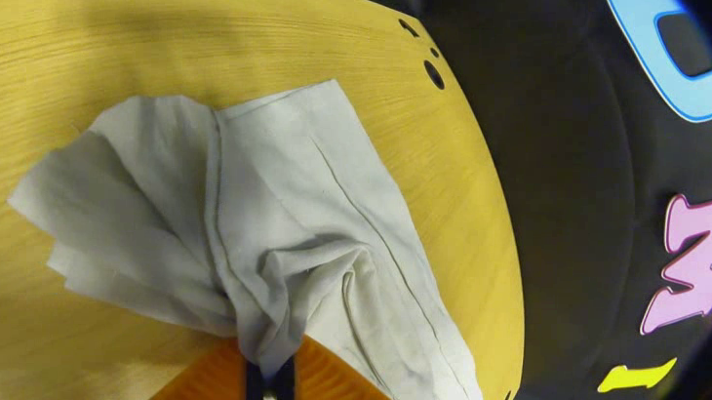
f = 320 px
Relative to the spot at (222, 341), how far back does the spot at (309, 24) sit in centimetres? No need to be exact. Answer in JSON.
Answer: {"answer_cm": 11}
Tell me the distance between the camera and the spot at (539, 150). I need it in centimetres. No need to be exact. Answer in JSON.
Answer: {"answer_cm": 44}
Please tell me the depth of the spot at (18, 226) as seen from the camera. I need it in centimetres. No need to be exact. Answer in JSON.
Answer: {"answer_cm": 6}
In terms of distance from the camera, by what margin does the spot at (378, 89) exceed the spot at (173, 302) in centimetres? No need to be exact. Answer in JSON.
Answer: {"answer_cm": 17}
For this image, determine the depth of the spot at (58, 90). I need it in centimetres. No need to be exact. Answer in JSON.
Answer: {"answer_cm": 8}
